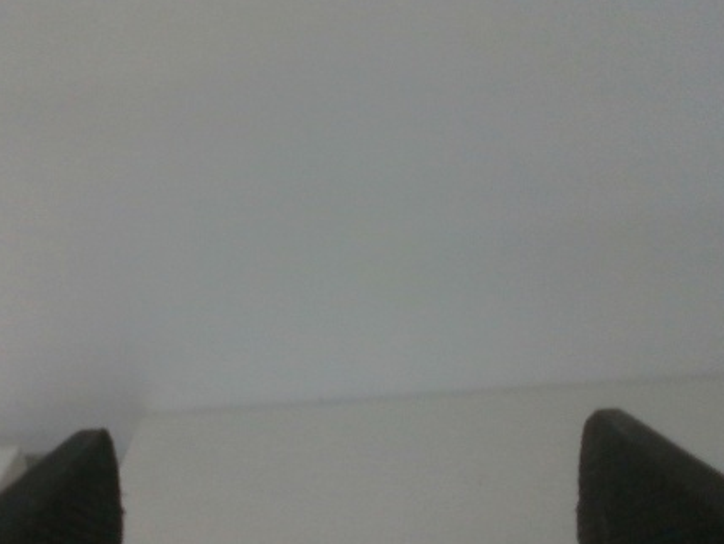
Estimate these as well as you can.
Operator: Which lies at a shorter distance from the camera: the surface at (x=404, y=110) or the surface at (x=390, y=380)?
Robot: Pretty sure it's the surface at (x=404, y=110).
Operator: The surface at (x=166, y=147) and the surface at (x=581, y=293): distance, in millimetres?
Robot: Roughly 362 mm in a straight line.
Operator: Camera-to-surface at (x=159, y=75) range, in millimetres?
Robot: Around 569 mm.
Operator: From the camera, how far is the surface at (x=632, y=7), in millimetres?
Robot: It's about 559 mm away.
Operator: What's the range from the camera to the surface at (x=166, y=147), in millimetres?
Robot: It's about 592 mm away.
Operator: Is the surface at (x=350, y=348) less than 300 mm from the camera? (yes/no)
Robot: No
Operator: distance camera the surface at (x=581, y=293)
Measure in millimetres.
Robot: I'd estimate 653 mm.
